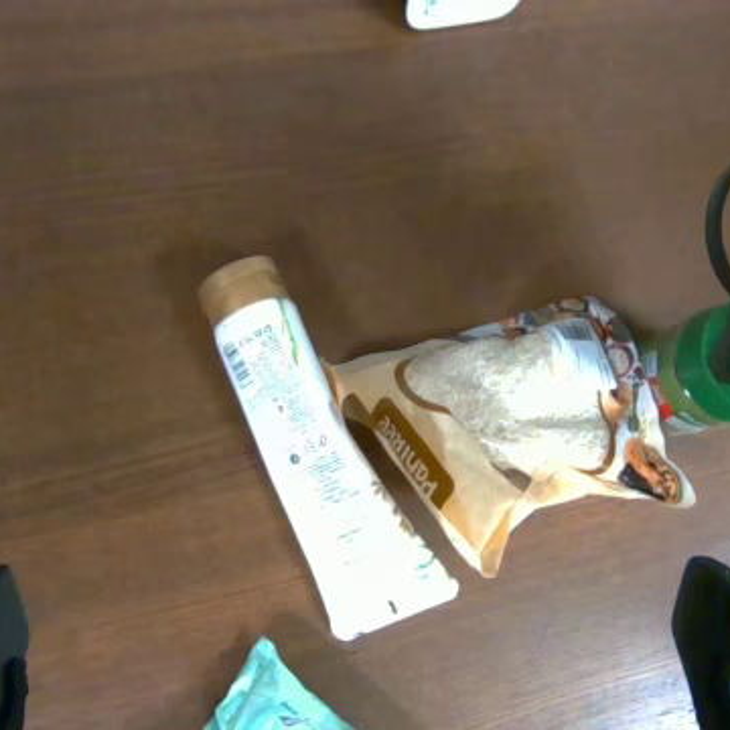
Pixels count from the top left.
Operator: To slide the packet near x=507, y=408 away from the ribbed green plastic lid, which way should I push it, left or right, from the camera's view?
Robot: left
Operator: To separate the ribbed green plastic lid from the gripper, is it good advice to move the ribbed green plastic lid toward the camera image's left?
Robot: no
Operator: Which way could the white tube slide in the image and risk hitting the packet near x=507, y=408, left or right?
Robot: right
